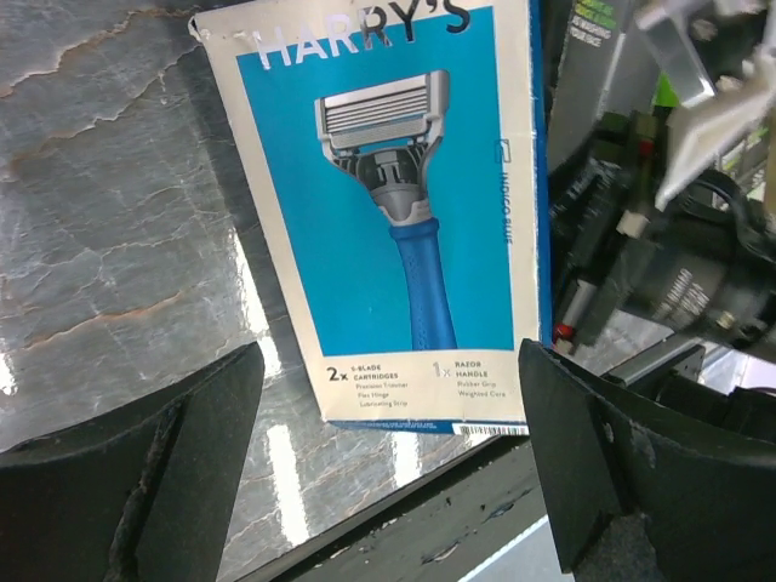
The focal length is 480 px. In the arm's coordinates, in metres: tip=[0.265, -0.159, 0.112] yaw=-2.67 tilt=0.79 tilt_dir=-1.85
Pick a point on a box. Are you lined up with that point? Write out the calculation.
Box: at (386, 118)
Where the gripper would land if lowered straight down: (287, 284)
Gap right in the image ≈ 0.028 m
Gap up in the image ≈ 0.070 m
Image right, in the arm's axes = (cos(yaw), sin(yaw)) = (cos(-2.67), sin(-2.67)) = (-0.891, -0.454)
Image up, in the arm's axes = (-sin(yaw), cos(yaw)) = (0.454, -0.891)
Move = gap right * image right + gap up * image up = 0.028 * (-0.891, -0.454) + 0.070 * (0.454, -0.891) = (0.007, -0.075) m
New position = tip + move = (0.265, -0.159) + (0.007, -0.075) = (0.272, -0.234) m
Distance to move = sqrt(0.007^2 + (-0.075)^2) = 0.075 m
Lined up (within 0.02 m)? 0.075 >= 0.02, so no
